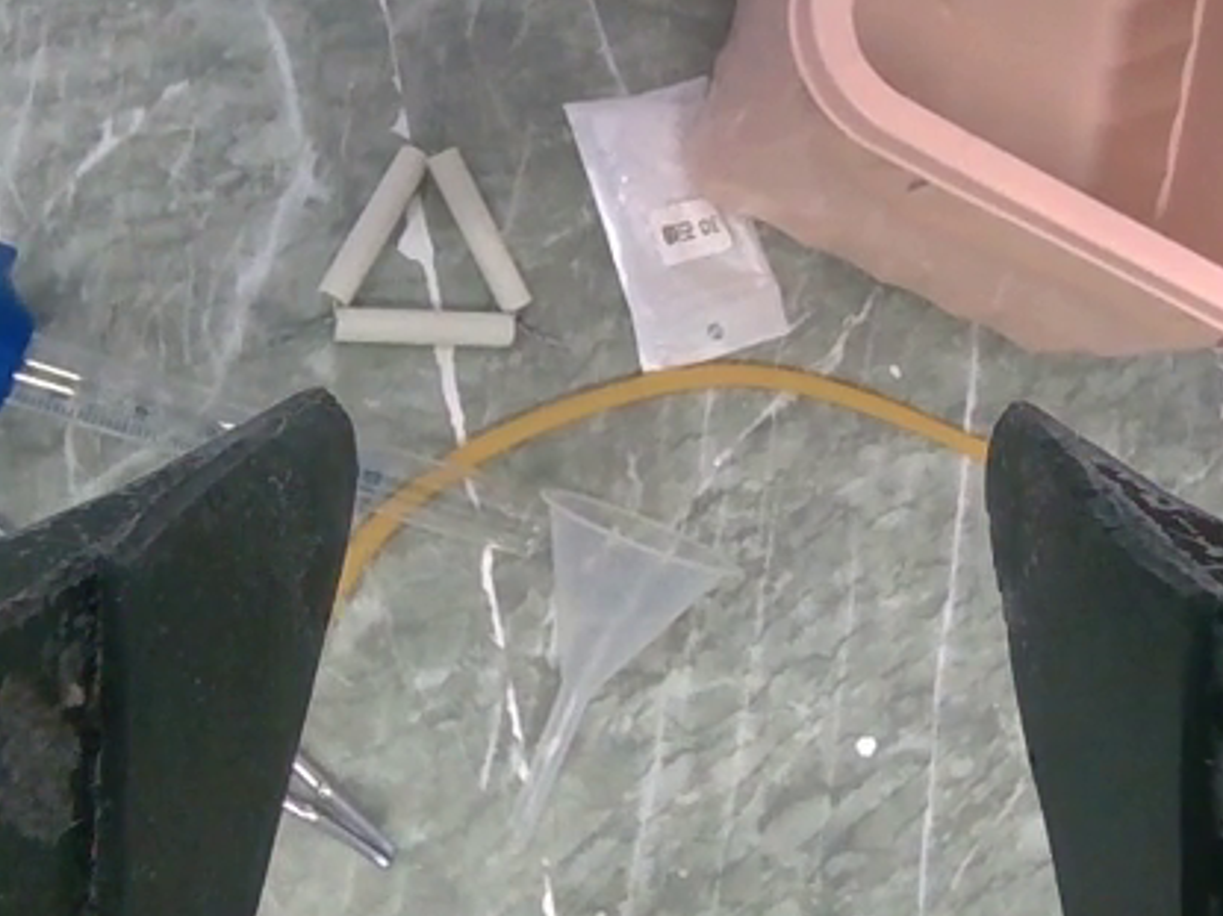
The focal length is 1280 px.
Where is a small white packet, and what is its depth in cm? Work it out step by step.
Location: (699, 287)
Edges: (642, 95), (718, 355)
Size in pixels = √((718 - 642)² + (355 - 95)²) = 271 px
Physical size ≈ 9.4 cm
Distance = focal length × physical size / size in pixels = 1280 × 9.4 / 271 = 44.4 cm
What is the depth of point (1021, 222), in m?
0.326
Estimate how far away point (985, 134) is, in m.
0.504
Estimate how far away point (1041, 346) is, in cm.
46.7
